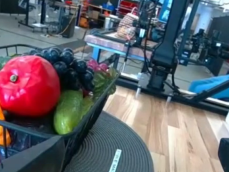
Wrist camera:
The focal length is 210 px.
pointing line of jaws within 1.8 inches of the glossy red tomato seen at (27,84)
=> No.
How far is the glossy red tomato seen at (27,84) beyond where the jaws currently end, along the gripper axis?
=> Approx. 4.3 inches.
